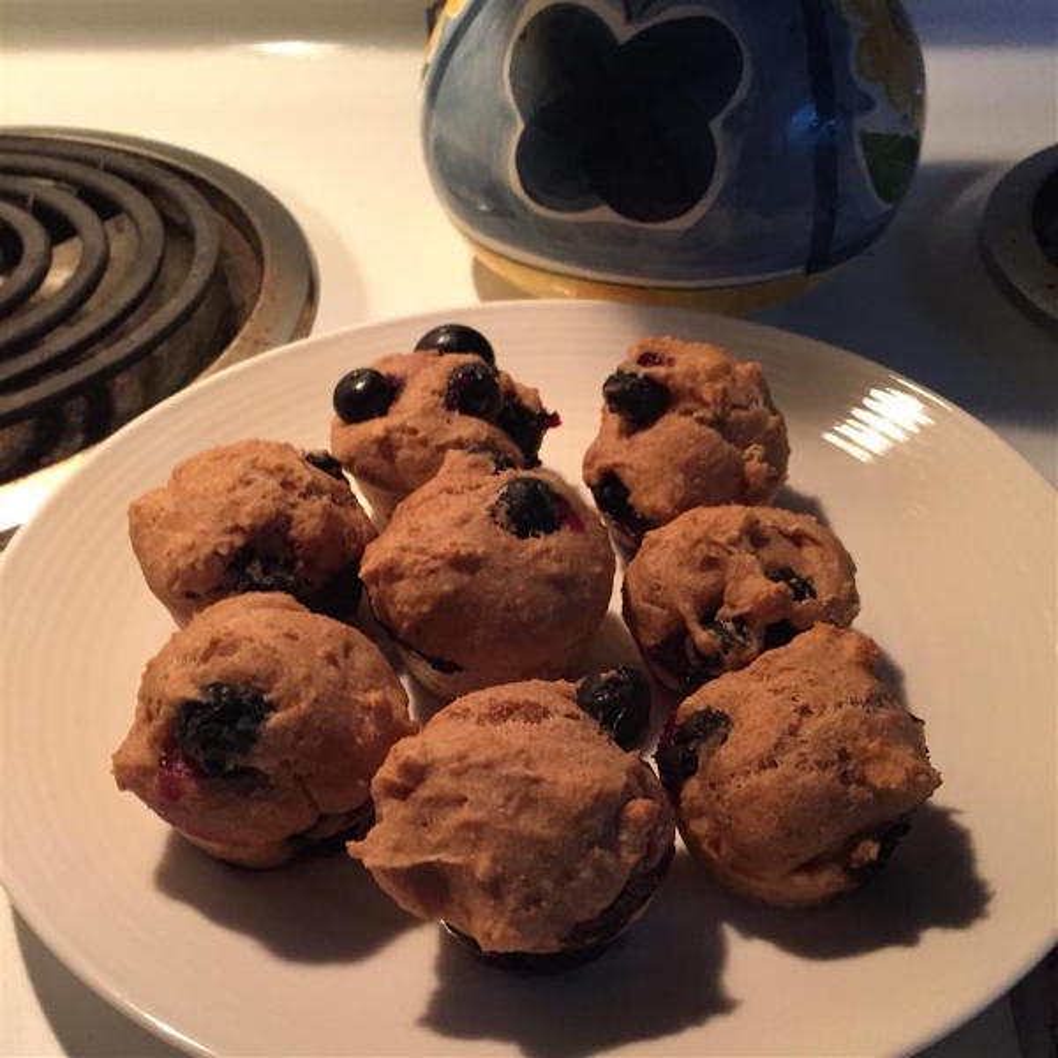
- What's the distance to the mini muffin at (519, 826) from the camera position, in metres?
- 0.260 m.
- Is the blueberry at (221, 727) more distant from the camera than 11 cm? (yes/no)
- Yes.
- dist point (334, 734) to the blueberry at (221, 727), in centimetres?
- 1.8 cm.
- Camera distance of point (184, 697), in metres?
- 0.275 m.
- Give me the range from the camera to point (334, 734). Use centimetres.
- 27.9 cm.
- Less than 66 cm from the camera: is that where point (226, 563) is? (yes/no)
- Yes.
